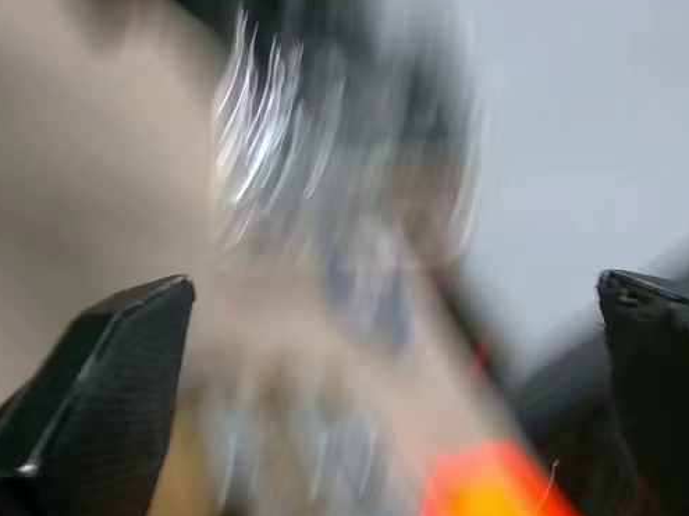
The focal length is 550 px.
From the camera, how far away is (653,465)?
3.15 inches

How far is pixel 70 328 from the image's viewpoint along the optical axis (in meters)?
0.07

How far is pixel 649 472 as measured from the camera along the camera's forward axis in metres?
0.08

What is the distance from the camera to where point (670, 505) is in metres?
0.08

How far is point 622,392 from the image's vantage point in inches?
3.56

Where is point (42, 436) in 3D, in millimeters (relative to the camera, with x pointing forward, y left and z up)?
(59, 33, -19)

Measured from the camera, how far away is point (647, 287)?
0.282 feet

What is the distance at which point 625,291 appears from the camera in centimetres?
9.1

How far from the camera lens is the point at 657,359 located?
8.0 centimetres

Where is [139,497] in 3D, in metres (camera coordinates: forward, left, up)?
(0.075, 0.028, -0.033)

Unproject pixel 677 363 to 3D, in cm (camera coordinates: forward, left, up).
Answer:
(7.5, -4.6, -1.5)

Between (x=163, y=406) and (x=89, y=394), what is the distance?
0.92 inches

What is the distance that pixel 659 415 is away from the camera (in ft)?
0.26
